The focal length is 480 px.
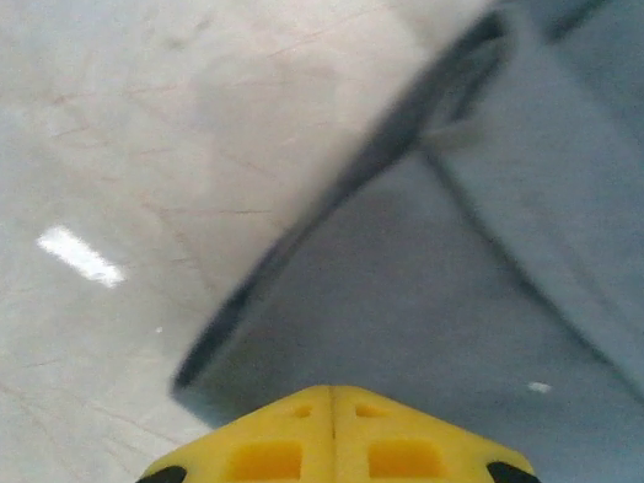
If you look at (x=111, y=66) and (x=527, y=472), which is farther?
(x=111, y=66)

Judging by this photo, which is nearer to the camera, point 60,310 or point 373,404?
point 373,404

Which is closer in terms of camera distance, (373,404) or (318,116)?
(373,404)

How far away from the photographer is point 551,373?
12.2 cm

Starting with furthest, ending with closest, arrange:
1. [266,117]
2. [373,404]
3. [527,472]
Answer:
[266,117] > [373,404] > [527,472]

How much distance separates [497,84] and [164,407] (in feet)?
0.352

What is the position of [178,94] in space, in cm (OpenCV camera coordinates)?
(-3.0, -3.1, 10.0)

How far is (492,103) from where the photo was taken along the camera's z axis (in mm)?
104

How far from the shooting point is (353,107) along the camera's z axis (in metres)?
0.104

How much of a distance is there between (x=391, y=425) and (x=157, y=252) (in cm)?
6.3

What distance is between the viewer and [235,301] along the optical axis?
0.113 metres

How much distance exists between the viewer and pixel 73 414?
11.6cm

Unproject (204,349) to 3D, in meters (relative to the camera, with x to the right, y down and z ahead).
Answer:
(-0.028, 0.025, 0.115)

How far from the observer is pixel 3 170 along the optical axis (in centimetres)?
10.0

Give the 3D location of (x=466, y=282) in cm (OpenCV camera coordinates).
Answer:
(3.4, 1.0, 11.5)

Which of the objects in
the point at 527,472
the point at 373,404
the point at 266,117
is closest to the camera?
the point at 527,472

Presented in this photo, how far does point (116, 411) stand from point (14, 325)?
1.20 inches

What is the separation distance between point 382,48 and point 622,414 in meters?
0.112

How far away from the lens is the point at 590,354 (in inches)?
4.81

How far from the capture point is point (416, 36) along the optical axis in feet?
0.334

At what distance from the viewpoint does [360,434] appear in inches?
2.82

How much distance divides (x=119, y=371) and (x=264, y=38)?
3.23 inches

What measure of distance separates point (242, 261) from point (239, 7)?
0.054 m
